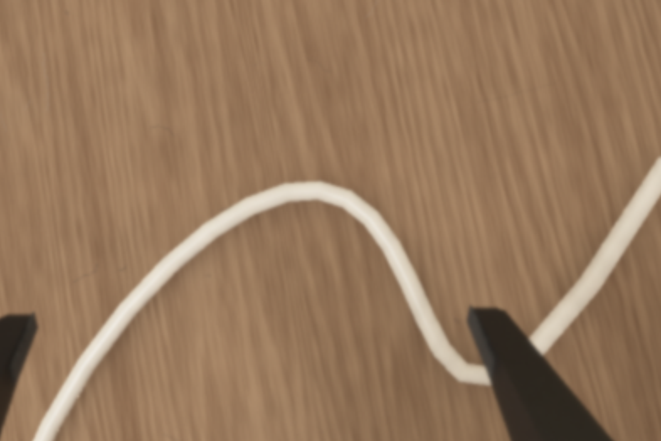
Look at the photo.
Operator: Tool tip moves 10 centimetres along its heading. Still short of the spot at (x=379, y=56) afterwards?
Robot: yes
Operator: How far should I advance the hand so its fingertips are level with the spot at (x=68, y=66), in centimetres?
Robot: approximately 15.2 centimetres
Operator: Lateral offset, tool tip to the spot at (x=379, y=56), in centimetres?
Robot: right by 4.8 centimetres
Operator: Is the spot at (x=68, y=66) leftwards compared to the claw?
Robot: yes
